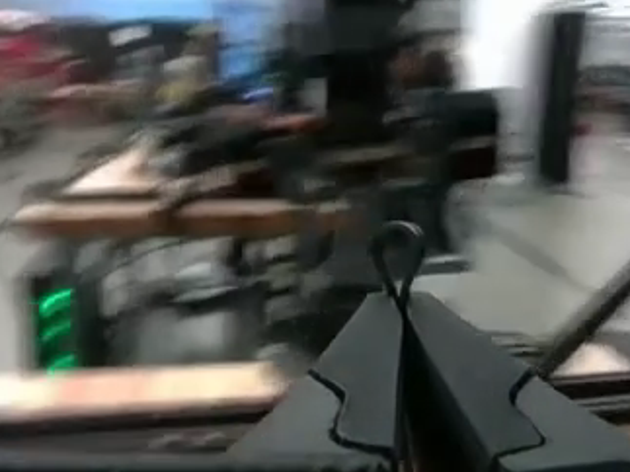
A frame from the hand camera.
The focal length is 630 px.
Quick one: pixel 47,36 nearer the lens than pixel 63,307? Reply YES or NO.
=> NO
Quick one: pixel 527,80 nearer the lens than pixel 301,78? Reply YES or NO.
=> NO
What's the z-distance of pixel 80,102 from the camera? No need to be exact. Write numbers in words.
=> five hundred ten centimetres
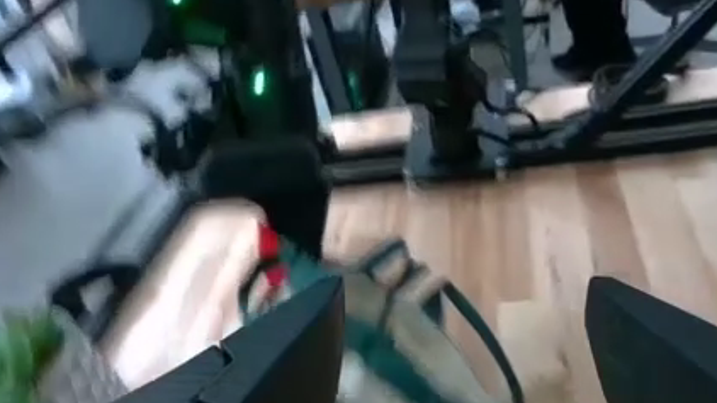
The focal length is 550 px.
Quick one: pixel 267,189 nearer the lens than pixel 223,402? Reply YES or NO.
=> NO
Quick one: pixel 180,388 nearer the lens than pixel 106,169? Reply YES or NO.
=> YES
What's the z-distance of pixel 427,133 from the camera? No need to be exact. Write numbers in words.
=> seventy-two centimetres
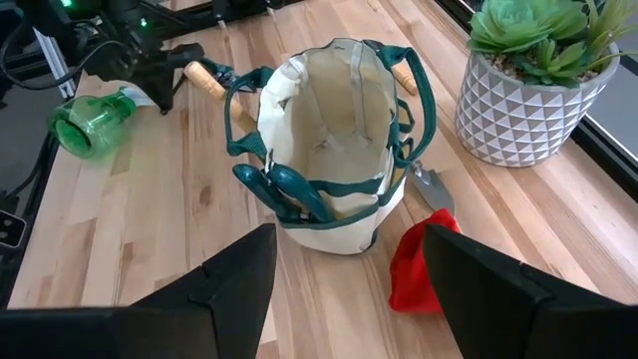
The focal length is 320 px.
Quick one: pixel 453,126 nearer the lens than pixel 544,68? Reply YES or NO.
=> NO
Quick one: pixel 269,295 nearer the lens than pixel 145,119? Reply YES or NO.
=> YES
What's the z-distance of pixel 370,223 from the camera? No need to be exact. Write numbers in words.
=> thirty centimetres
